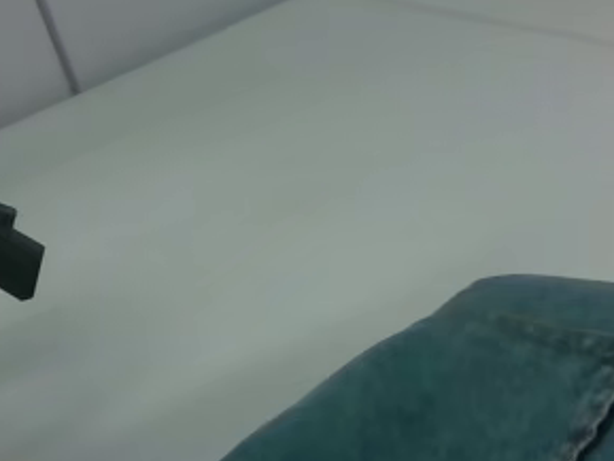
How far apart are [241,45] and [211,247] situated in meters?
0.333

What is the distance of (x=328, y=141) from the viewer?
74.9 cm

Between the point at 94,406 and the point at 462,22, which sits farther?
the point at 462,22

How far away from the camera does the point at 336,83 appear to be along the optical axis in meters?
0.834

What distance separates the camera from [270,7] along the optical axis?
1031 millimetres

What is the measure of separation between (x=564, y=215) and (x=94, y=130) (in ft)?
1.330

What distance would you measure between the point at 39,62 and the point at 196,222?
311mm

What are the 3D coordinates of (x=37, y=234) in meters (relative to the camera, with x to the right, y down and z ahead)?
(-0.159, 0.002, 0.750)

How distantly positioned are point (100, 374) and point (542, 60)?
0.337 metres

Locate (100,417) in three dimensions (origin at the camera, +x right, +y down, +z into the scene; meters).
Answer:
(-0.088, 0.080, 0.545)

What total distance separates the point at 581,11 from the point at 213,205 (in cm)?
26.8

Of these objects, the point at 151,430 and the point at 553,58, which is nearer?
the point at 151,430

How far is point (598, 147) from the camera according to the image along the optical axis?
2.109 ft

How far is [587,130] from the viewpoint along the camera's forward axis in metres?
0.663

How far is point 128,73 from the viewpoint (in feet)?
3.230

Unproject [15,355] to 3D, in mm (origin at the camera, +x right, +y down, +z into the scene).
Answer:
(-143, 61, 621)

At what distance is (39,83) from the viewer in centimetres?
95.7

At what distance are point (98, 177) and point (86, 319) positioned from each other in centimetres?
19.4

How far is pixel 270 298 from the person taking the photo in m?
0.598

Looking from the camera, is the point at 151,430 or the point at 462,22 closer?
the point at 151,430

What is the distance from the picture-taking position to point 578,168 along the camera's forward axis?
2.066 feet
